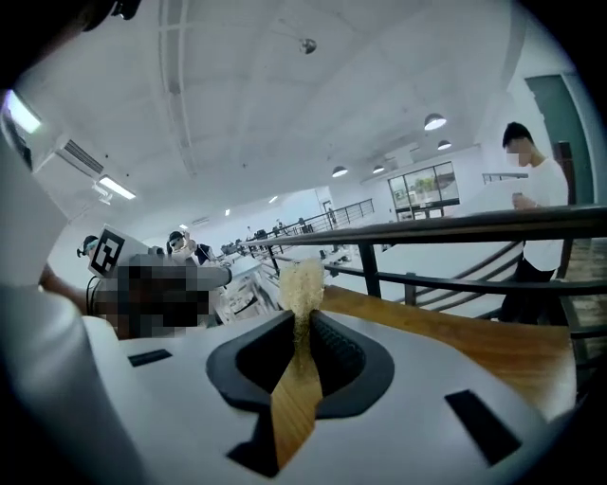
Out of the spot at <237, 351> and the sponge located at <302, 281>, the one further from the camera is the sponge located at <302, 281>.
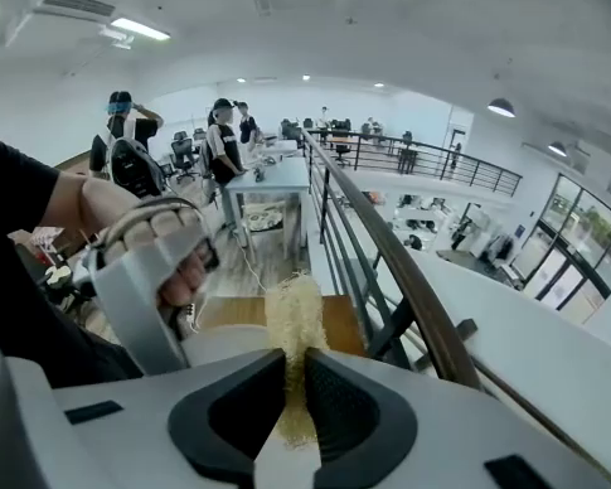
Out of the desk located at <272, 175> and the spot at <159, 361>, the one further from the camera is the desk located at <272, 175>.
